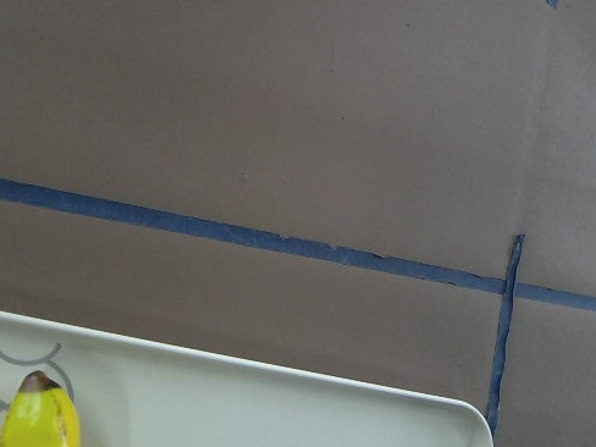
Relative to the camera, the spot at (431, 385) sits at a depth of 36.2 cm.
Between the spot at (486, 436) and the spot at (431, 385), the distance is 4.8 cm.
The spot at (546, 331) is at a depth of 39.3 cm.
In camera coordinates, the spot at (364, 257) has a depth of 34.6 cm.
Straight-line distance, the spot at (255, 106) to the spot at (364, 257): 11.1 cm.
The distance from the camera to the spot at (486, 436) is 36.2 cm.
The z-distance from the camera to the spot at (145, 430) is 30.2 cm.
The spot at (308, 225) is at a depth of 33.4 cm.
